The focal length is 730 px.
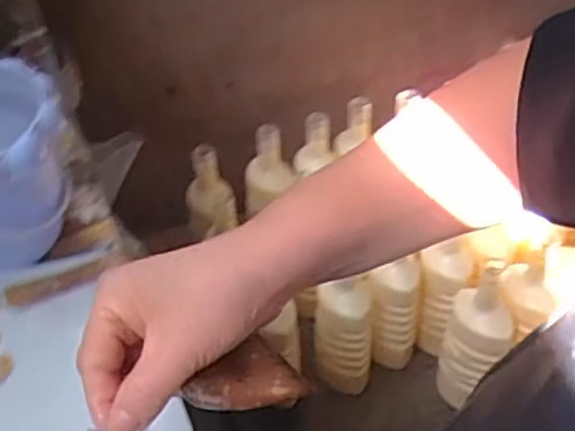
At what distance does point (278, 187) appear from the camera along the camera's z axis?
47.40 inches

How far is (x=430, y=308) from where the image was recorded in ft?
3.521

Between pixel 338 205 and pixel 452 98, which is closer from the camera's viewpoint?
pixel 338 205

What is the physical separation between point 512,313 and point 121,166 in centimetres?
54.7

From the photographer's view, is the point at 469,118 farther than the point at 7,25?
No

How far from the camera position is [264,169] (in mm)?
1197

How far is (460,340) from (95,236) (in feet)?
1.872

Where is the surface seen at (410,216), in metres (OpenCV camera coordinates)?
(0.066, 0.002, 0.398)

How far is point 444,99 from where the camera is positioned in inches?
16.48

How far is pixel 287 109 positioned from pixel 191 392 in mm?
1255

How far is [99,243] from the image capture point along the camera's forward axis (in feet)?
1.862

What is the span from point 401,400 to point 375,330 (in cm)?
11.6

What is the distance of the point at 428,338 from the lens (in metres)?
1.121

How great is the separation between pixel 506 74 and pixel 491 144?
0.128 ft

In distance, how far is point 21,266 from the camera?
0.530 metres

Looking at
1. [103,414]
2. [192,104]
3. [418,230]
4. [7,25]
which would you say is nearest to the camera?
[103,414]

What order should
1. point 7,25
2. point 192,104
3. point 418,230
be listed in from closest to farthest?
point 418,230 < point 7,25 < point 192,104

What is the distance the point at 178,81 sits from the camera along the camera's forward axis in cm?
141.2

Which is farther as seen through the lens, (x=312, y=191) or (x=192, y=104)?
(x=192, y=104)

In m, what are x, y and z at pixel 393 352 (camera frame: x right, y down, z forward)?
(0.160, 0.208, 1.086)

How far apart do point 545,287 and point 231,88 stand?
77.7 cm

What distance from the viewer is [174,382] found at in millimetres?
348

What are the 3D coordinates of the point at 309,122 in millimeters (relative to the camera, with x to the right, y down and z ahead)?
(34, -143, 1186)
